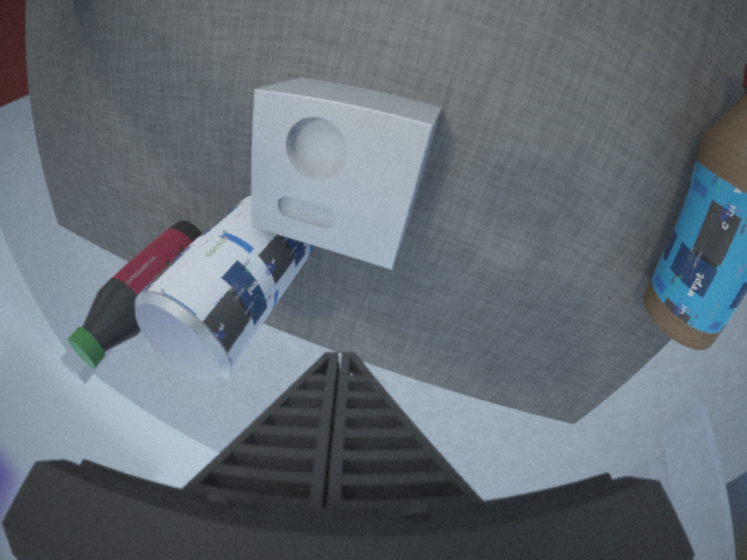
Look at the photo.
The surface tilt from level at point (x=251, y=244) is 90°.
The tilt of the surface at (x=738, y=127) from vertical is 14°.
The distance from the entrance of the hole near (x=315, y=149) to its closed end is 0.3 inches.
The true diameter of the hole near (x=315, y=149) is 1.2 inches.
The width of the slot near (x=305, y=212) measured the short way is 0.5 inches.
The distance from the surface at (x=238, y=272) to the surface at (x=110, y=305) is 4.7 inches.
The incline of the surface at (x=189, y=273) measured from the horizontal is 90°.
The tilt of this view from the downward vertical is 41°.
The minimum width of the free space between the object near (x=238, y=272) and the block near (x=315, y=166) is 0.2 inches.
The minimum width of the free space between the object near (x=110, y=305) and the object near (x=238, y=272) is 1.8 inches.
